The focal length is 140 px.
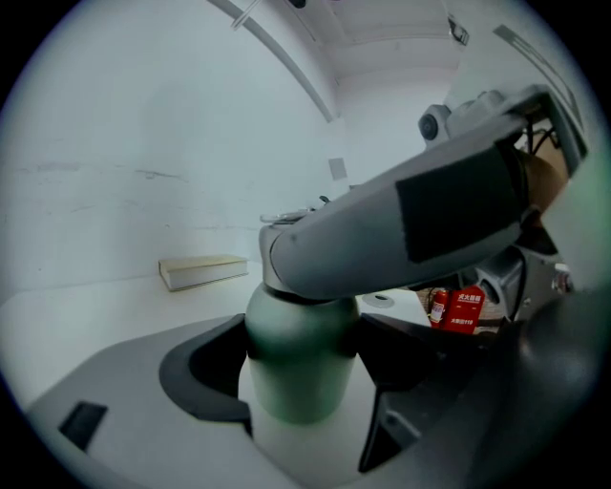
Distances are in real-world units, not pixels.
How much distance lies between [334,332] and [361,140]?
186.7 centimetres

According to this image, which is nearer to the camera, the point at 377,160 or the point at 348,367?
the point at 348,367

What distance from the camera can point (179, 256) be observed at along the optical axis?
0.356 meters

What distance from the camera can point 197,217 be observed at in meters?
0.401

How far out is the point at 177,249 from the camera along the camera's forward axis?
0.351 metres

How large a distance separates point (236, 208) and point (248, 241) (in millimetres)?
146

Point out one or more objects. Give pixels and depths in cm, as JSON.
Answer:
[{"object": "travel cup", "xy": [301, 367], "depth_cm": 7.9}]

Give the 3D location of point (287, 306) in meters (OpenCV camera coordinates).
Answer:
(-0.010, 0.036, 0.081)

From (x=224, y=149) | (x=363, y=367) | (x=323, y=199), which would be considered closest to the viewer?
(x=363, y=367)

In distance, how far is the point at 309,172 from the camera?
40.88 inches

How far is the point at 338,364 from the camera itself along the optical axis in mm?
86

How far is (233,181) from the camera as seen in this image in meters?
0.509

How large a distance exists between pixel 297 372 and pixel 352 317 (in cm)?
5.5

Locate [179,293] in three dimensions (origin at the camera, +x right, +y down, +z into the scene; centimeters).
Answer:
(-26.3, 10.3, 23.8)

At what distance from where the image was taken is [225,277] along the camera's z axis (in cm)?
35.6

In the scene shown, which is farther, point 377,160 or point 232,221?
point 377,160

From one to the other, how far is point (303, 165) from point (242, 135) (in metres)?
0.513

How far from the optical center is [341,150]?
53.04 inches
